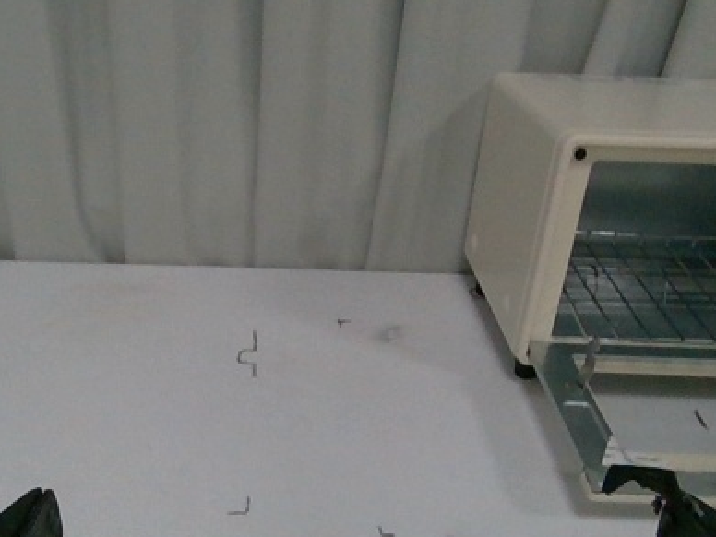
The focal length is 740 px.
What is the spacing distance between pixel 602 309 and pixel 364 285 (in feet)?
0.74

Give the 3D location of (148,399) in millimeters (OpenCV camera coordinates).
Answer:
(-160, 100, 544)

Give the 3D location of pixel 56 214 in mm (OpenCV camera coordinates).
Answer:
(-281, -51, 667)

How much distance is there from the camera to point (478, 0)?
0.62 meters

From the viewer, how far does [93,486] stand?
45.5cm

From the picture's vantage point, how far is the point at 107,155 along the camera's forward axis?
65.7 centimetres

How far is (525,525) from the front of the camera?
457 mm

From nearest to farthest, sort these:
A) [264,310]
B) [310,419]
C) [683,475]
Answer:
[683,475], [310,419], [264,310]

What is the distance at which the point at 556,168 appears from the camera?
0.50m

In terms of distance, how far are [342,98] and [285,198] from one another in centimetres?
10.2

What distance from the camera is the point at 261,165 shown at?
66.6 centimetres

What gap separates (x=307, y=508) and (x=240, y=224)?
0.32 metres

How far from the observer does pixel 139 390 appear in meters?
0.56

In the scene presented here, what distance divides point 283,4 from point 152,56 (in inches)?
4.57

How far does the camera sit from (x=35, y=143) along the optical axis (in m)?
0.63

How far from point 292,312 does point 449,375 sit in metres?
0.16

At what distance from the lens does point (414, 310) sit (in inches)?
27.57

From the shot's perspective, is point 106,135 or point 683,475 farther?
point 106,135

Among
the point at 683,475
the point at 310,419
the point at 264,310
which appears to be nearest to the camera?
the point at 683,475

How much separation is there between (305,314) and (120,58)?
272 mm

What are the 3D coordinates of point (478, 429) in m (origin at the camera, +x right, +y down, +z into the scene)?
(0.087, 0.117, 0.540)
